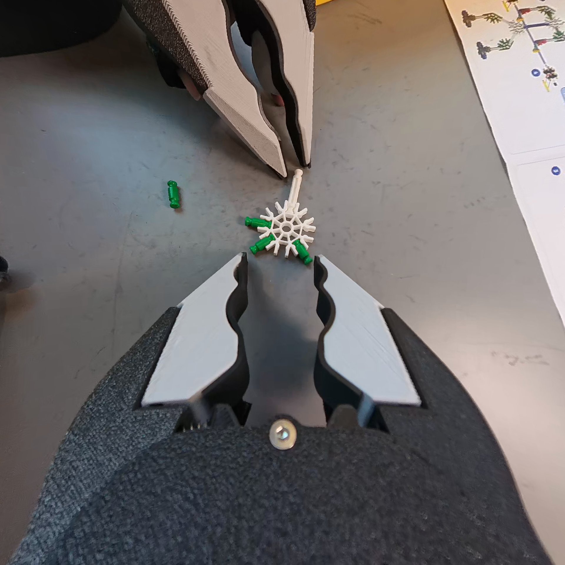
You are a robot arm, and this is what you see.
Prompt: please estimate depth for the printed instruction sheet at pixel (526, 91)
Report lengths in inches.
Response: 7.2 inches

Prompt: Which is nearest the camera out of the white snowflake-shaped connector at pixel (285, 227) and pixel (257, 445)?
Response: pixel (257, 445)

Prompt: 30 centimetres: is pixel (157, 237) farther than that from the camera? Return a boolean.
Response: false

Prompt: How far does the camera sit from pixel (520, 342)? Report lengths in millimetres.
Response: 154 millimetres

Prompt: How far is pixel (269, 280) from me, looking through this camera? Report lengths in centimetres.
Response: 15.6 centimetres

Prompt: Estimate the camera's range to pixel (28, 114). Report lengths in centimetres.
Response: 16.9 centimetres

